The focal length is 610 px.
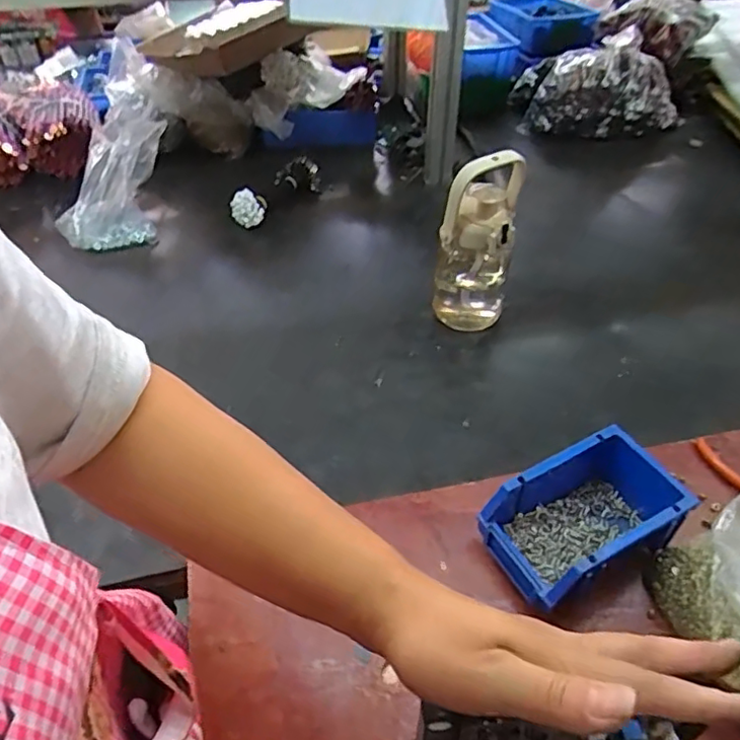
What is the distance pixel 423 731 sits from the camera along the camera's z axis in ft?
1.12

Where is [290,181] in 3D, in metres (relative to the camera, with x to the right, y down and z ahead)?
(-0.140, -0.331, 1.074)

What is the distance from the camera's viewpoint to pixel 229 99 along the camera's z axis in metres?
1.08

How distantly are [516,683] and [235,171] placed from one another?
42.11 inches

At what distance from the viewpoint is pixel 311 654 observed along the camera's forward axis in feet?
1.64

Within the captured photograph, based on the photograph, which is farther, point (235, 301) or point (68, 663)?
point (235, 301)

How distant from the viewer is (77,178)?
3.620 feet

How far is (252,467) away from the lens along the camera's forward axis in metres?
0.34

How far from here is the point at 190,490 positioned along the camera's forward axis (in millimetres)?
342

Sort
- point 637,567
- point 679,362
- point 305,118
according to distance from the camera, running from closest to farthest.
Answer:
1. point 637,567
2. point 679,362
3. point 305,118

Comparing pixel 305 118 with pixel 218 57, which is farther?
pixel 305 118

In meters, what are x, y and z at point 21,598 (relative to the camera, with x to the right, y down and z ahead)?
(-0.118, 0.077, 0.206)

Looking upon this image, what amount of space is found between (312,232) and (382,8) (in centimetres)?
35.4

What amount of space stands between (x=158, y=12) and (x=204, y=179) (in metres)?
0.59

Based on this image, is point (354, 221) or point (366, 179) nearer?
point (354, 221)

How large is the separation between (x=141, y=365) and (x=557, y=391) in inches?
21.86

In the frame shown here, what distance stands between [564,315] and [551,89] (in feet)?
1.80

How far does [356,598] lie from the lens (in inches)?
12.07

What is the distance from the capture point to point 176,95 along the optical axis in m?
1.08

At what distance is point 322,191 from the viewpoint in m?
1.09

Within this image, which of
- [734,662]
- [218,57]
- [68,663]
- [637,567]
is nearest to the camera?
[68,663]

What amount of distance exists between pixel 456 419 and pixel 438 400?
0.107 ft

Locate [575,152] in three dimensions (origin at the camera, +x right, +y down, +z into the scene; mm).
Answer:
(420, -445, 1247)
